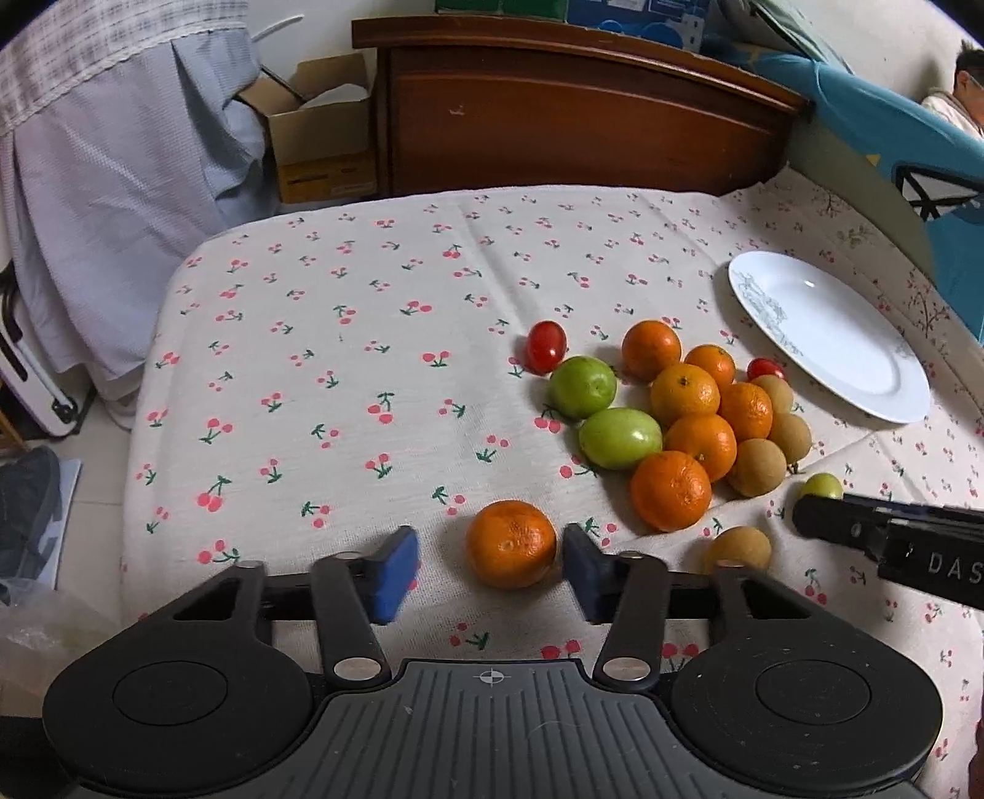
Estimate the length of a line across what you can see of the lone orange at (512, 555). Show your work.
Physical size ≈ 3.1 cm
Edge pixels: (512, 499), (512, 590)
Apparent size = 590 − 499 = 91 px
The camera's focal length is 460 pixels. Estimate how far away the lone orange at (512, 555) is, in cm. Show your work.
Distance from the camera = focal length × physical size ÷ apparent size = 460 × 3.1 ÷ 91 = 15.7 cm
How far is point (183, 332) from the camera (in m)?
0.231
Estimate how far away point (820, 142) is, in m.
0.344
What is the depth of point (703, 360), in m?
0.220
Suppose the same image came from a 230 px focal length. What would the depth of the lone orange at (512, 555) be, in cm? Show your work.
Distance from the camera = focal length × physical size ÷ apparent size = 230 × 3.1 ÷ 91 = 7.8 cm
